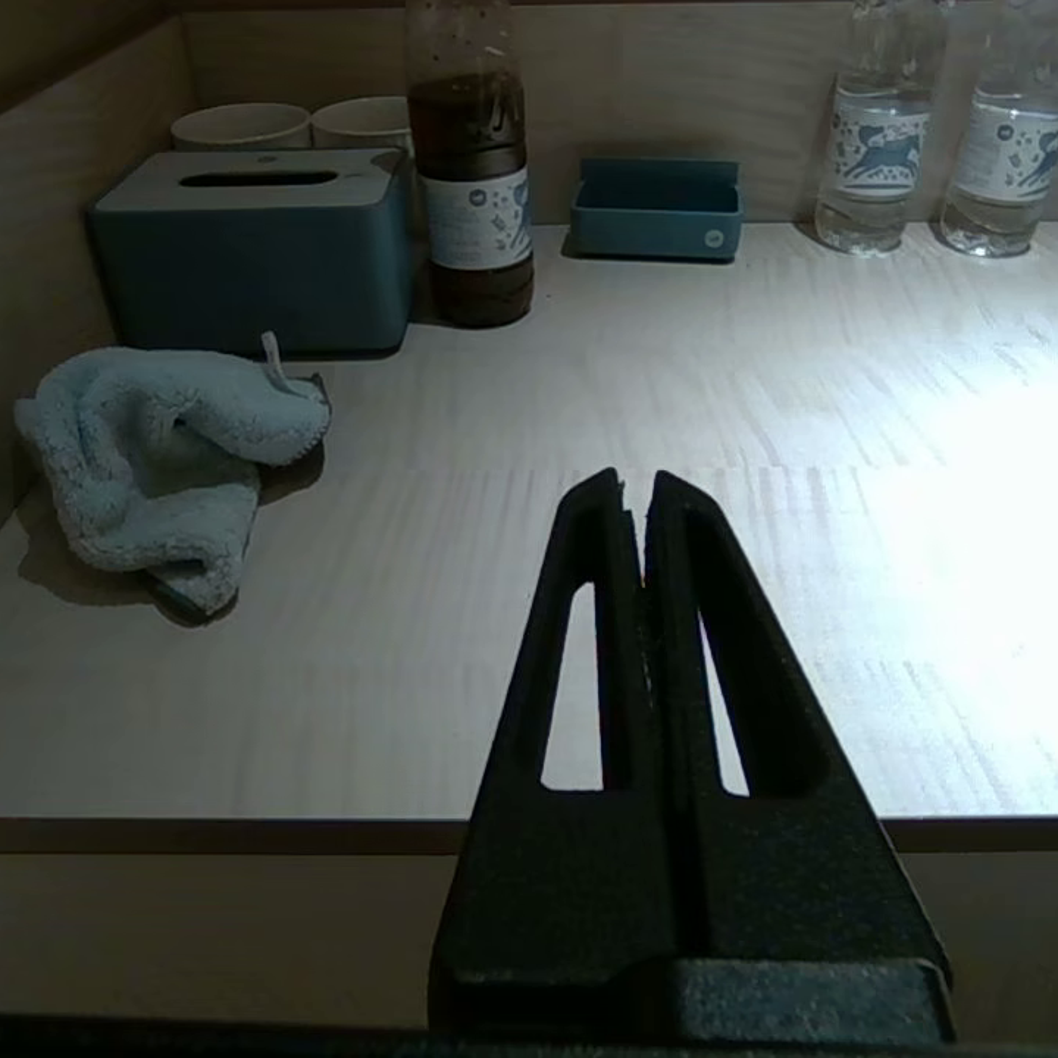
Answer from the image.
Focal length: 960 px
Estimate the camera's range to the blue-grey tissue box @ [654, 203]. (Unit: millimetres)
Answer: 663
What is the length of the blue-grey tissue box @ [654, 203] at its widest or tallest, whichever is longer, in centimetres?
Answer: 11.7
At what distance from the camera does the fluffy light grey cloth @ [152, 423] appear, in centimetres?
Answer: 39.9
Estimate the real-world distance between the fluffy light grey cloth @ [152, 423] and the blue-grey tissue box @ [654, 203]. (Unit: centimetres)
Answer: 40.1
